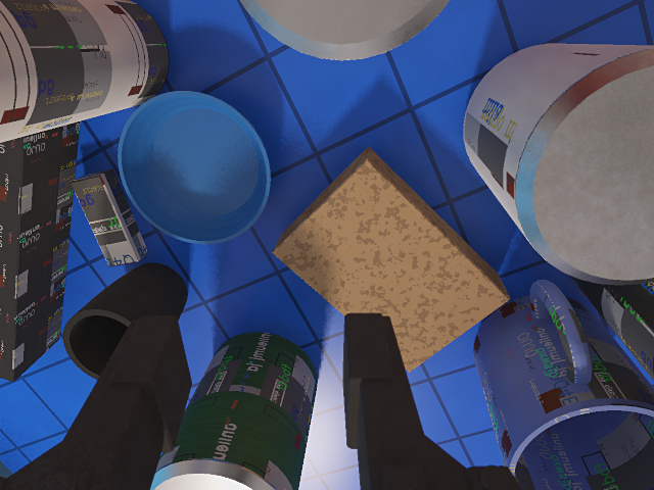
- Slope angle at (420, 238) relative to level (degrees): 0
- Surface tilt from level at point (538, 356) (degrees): 89
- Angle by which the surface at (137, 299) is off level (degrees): 89
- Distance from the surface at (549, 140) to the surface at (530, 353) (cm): 13.6
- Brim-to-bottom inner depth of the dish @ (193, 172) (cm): 1.8
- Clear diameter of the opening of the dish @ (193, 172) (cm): 7.8
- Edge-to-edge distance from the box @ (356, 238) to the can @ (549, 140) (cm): 3.1
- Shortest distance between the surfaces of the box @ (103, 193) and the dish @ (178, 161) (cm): 1.8
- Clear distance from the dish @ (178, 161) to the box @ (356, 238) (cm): 1.7
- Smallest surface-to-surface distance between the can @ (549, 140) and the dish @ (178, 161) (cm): 9.9
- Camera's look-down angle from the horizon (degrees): 65
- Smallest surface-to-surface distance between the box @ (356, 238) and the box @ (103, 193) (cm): 8.7
